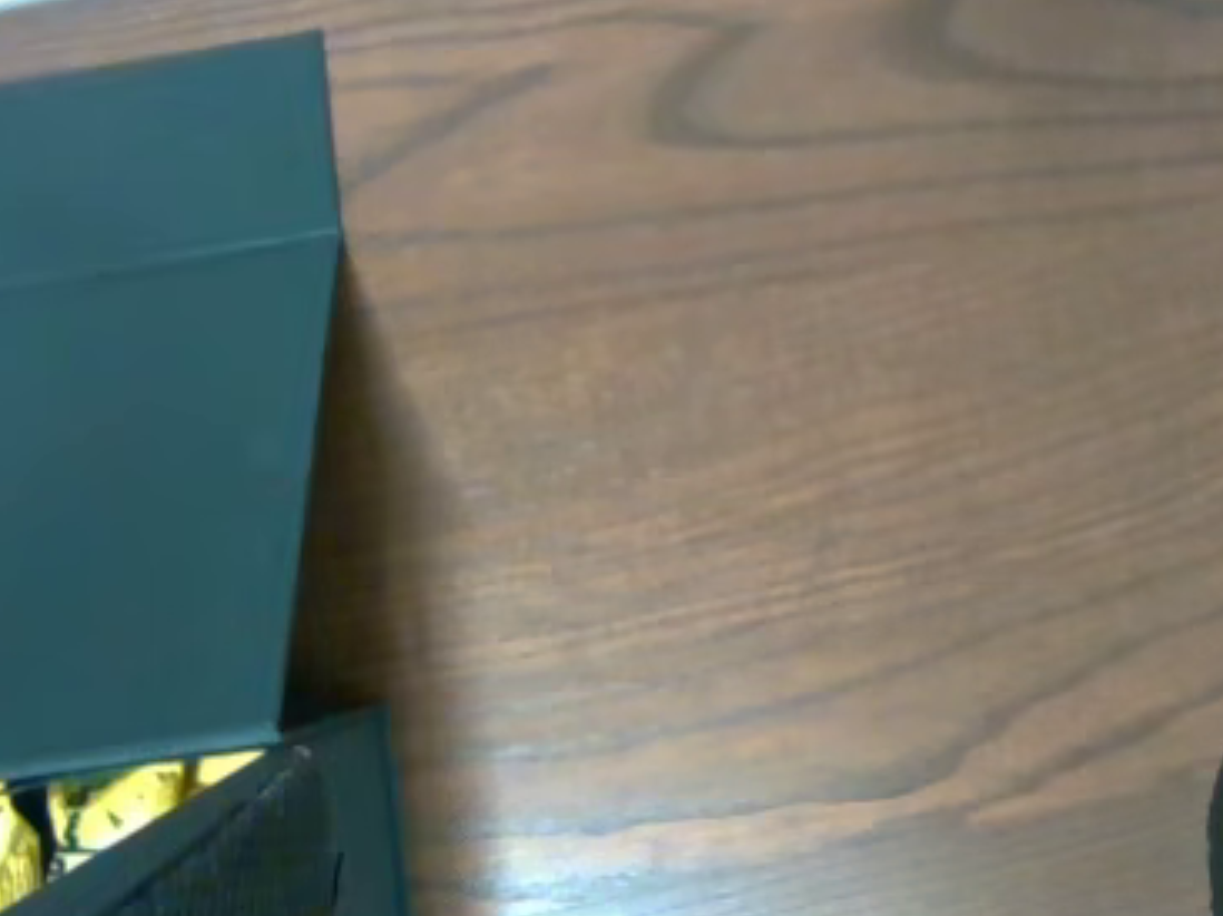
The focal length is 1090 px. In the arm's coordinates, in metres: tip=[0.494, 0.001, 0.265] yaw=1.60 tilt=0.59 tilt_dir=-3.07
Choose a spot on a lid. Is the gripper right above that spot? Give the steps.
Lid: pixel (5, 523)
Spot straight below the gripper: (782, 663)
Offset right in the picture ≈ -0.237 m
Offset up in the picture ≈ 0.043 m
Picture right, in the arm's axes = (cos(yaw), sin(yaw)) = (cos(1.60), sin(1.60)) = (-0.029, 1.000)
Picture up, in the arm's axes = (-sin(yaw), cos(yaw)) = (-1.000, -0.029)
Move = offset right · picture right + offset up · picture up = -0.237 · (-0.029, 1.000) + 0.043 · (-1.000, -0.029) = (-0.036, -0.238) m
Goal = tip + move = (0.494, 0.001) + (-0.036, -0.238) = (0.458, -0.237) m
Distance to move = √((-0.036)² + (-0.238)²) = 0.241 m
Lined up (within 0.02 m)? 0.241 ≥ 0.02, so no
